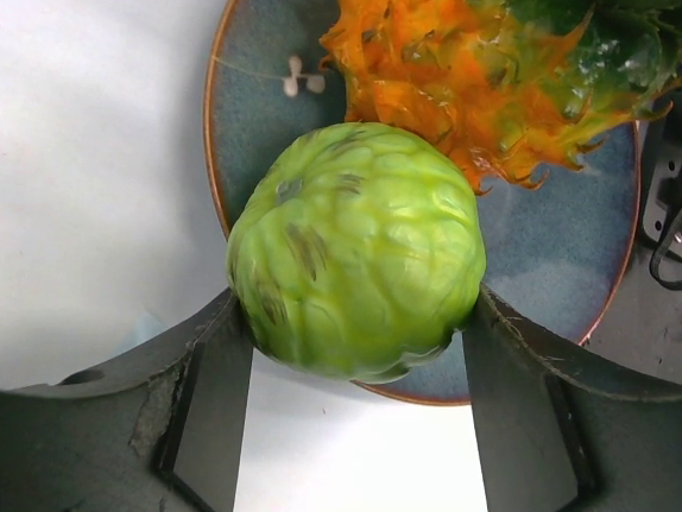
### Rejecting the object shown lower in the frame, which of the pineapple or the fruit at (357,252) would be chosen?
(A) the pineapple
(B) the fruit
(A)

### If I put my fingers on the right side of the pineapple, from the camera's view, are they between the pineapple and the fruit at (357,252)?
(A) yes
(B) no
(B)

### With pixel x increasing to the right, is the image centre's x minus the pineapple's x-coordinate negative or positive?
(A) negative
(B) positive
(A)

